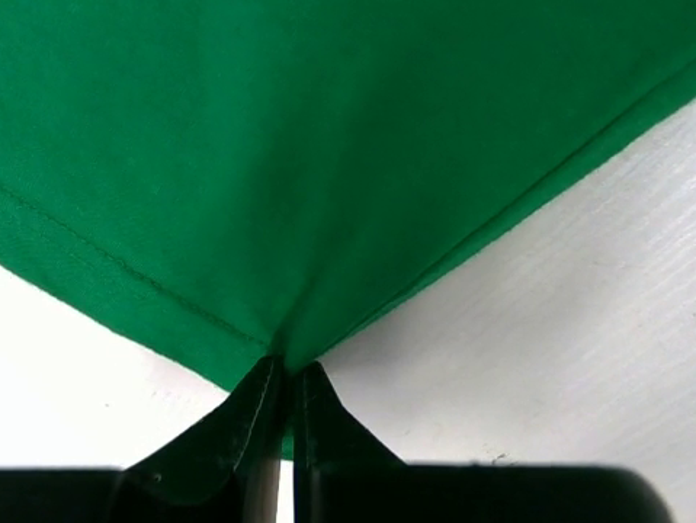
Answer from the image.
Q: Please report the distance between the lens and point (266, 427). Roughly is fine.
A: Roughly 9 cm.
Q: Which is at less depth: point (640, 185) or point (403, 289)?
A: Going with point (640, 185).
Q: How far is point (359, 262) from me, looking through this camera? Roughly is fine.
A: Somewhere near 13 cm.
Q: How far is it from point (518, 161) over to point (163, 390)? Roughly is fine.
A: About 12 cm.
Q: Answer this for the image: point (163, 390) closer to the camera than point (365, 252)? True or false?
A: false
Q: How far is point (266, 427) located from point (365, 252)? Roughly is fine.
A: Close to 5 cm.
